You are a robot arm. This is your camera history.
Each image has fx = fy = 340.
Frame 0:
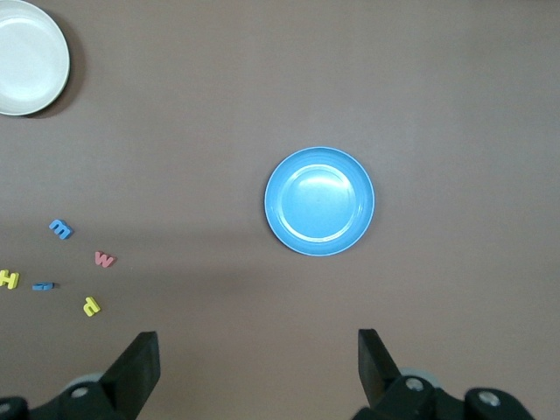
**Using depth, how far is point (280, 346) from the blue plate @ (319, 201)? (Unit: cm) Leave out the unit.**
29.0

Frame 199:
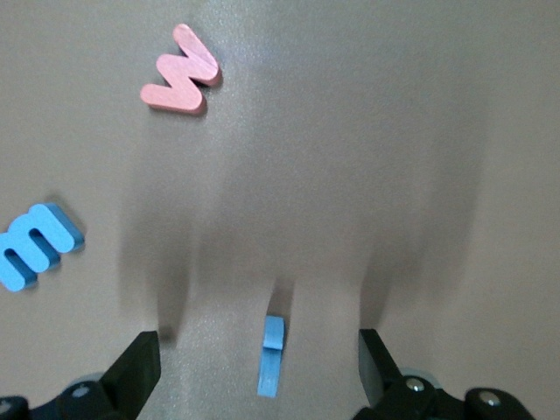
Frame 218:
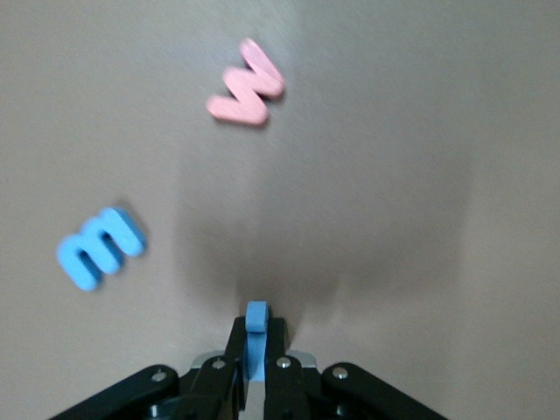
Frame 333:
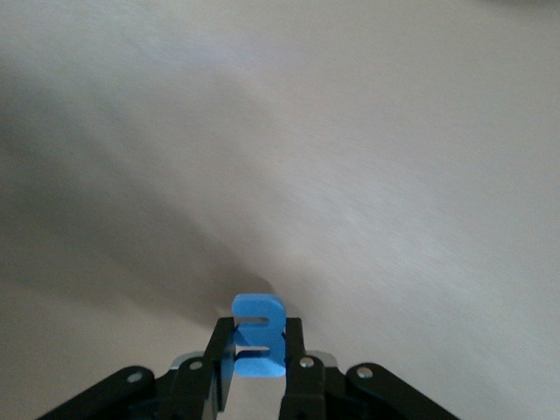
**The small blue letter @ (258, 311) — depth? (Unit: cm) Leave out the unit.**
14.3

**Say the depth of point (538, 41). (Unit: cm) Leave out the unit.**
16.9

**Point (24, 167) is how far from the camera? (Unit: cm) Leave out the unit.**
16.0

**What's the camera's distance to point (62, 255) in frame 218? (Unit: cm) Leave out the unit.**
15.3

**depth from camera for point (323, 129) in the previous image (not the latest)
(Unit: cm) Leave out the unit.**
15.3

